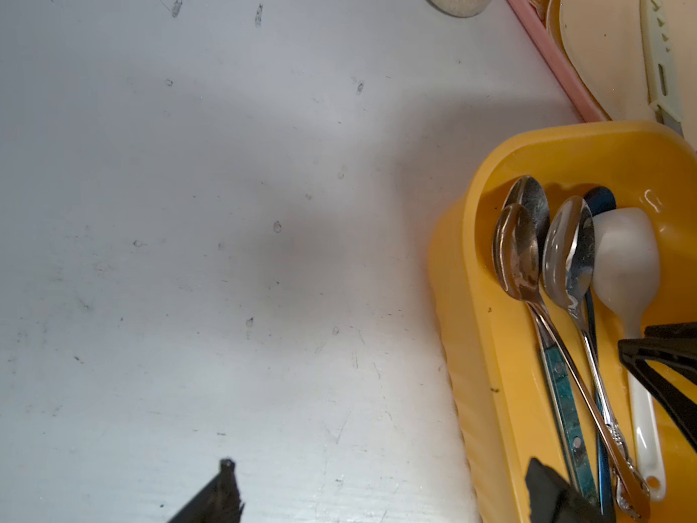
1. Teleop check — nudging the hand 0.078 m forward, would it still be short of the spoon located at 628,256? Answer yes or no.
yes
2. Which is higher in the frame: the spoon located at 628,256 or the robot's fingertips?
In the frame, the spoon located at 628,256 appears higher than the robot's fingertips.
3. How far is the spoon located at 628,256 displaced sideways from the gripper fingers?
Maybe 15.1 cm right.
